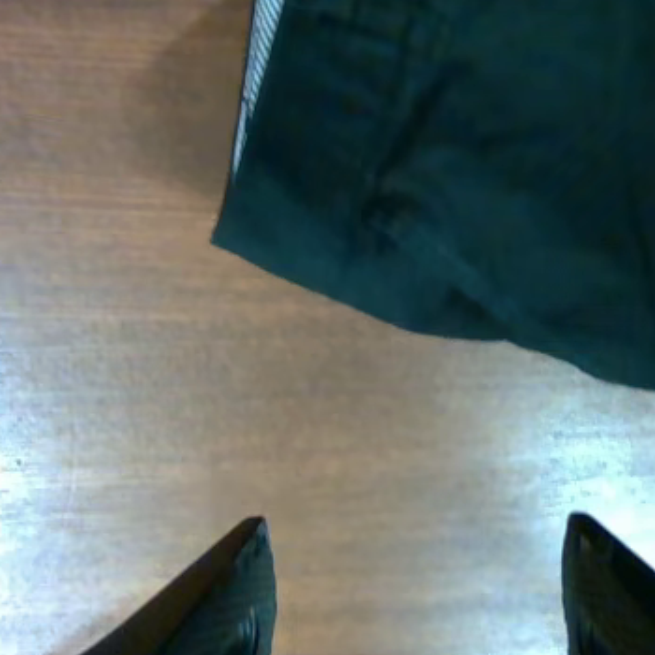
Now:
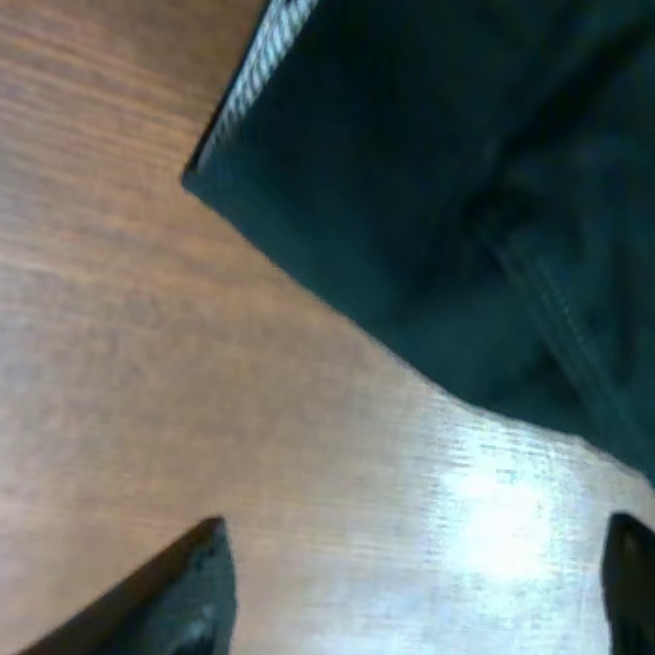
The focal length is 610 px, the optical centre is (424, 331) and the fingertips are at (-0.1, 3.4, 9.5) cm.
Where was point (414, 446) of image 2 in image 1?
[410, 379]
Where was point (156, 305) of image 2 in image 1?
[228, 325]
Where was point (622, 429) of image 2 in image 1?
[522, 324]
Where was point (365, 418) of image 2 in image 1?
[371, 367]
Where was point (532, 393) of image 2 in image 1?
[453, 316]
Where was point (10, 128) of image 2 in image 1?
[129, 245]
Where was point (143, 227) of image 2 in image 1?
[209, 281]
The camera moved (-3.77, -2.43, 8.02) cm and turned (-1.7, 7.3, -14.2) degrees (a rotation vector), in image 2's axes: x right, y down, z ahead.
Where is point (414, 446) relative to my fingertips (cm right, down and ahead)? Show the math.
Same point in image 1: (410, 379)
Lens distortion: small
Without the rotation = (410, 379) rotated by (1.7, -7.3, 14.2) degrees = (323, 347)
Disparity in y = 347 − 446 = -99 px
Pixels from centre = 347 − 331 = 16 px
Depth = (focal length × move down − pixels from centre × move ahead) / disparity = (610 × (-2.43) − 16 × 8.02) / (-99) = (-1482.3 − 128.32) / (-99) = -1610.62 / (-99) = 16.3 cm
Right of the camera = (x − centre x) × depth / focal length = (414 − 424) × 16.3 / 610 = -0.3 cm
Down from the camera = (y − centre y) × depth / focal length = (446 − 331) × 16.3 / 610 = 3.1 cm
Offset = (right, down, depth) − fingertips = (-0.3, 3.1, 16.3) − (-0.1, 3.4, 9.5) = (-0.2, -0.3, 6.8) cm
Between the fingers? no
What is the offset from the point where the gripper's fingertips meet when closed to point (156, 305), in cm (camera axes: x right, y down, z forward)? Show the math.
Same point in image 1: (228, 325)
Lens distortion: small
Without the rotation = (228, 325) rotated by (1.7, -7.3, 14.2) degrees = (149, 246)
Disparity in y = 246 − 305 = -59 px
Pixels from centre = 246 − 331 = -85 px
Depth = (focal length × move down − pixels from centre × move ahead) / disparity = (610 × (-2.43) − (-85) × 8.02) / (-59) = (-1482.3 − (-681.7)) / (-59) = -800.6 / (-59) = 13.6 cm
Right of the camera = (x − centre x) × depth / focal length = (156 − 424) × 13.6 / 610 = -6.0 cm
Down from the camera = (y − centre y) × depth / focal length = (305 − 331) × 13.6 / 610 = -0.6 cm
Offset = (right, down, depth) − fingertips = (-6.0, -0.6, 13.6) − (-0.1, 3.4, 9.5) = (-5.9, -4.0, 4.1) cm
Between the fingers? no
